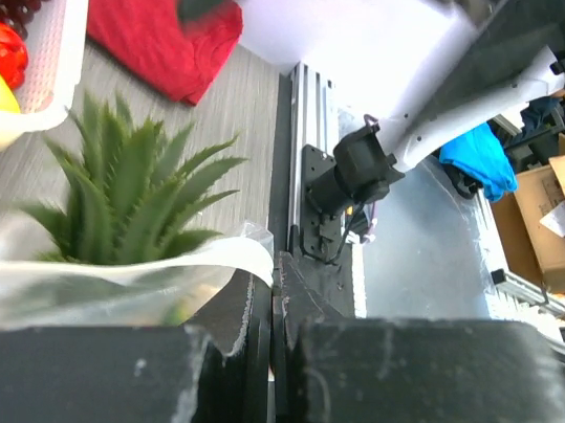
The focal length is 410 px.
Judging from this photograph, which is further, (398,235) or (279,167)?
(398,235)

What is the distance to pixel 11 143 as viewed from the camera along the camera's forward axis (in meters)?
0.386

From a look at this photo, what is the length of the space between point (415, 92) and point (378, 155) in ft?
1.334

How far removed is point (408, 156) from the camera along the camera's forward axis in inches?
19.31

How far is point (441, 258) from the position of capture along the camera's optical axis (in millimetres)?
766

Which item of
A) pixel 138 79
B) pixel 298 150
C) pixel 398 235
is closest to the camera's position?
pixel 138 79

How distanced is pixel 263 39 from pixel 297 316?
2.412ft

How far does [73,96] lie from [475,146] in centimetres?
78.2

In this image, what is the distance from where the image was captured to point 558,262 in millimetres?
1154

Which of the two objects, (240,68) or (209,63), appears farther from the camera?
(240,68)

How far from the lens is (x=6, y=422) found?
0.029 metres

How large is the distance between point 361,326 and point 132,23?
0.574m

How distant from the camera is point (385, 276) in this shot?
25.12 inches

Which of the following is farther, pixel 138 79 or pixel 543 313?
pixel 543 313

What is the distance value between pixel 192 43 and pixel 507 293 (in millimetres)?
777

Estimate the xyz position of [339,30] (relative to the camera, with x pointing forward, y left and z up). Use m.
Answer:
(0.728, -0.101, 0.322)

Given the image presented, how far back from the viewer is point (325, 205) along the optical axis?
57.9cm

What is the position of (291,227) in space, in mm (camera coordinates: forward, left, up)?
(564, -13, -22)

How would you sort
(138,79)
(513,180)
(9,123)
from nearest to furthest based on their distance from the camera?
(9,123), (138,79), (513,180)

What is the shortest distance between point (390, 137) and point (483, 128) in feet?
1.796

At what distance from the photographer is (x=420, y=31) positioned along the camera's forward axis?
72.7 centimetres

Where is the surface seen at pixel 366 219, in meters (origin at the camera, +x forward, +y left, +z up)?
(0.661, -0.134, -0.013)

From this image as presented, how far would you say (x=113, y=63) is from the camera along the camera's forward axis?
0.504m
